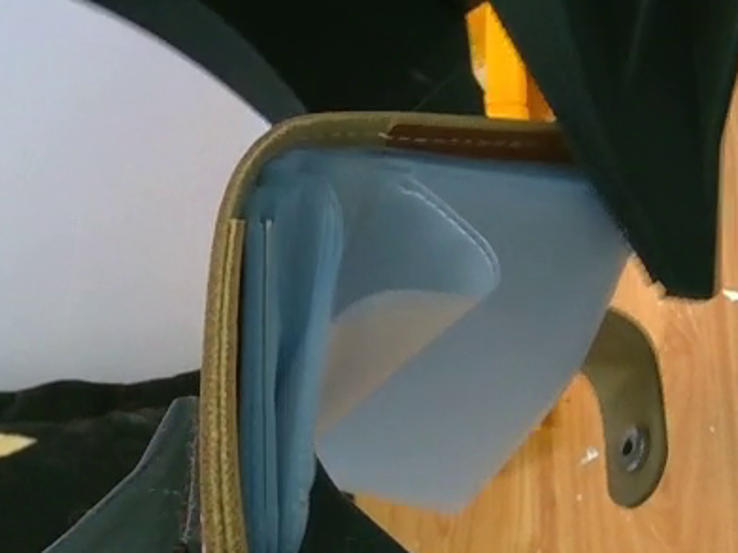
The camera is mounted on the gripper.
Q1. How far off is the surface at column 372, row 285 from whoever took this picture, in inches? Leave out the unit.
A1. 5.1

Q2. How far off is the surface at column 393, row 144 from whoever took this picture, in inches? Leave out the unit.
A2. 4.9

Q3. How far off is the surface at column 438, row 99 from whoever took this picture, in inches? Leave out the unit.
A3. 7.3

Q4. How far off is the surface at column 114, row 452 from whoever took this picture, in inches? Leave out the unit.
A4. 26.0

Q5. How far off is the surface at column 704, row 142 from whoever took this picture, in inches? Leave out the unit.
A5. 5.7

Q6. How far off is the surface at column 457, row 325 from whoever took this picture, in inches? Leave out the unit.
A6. 5.6

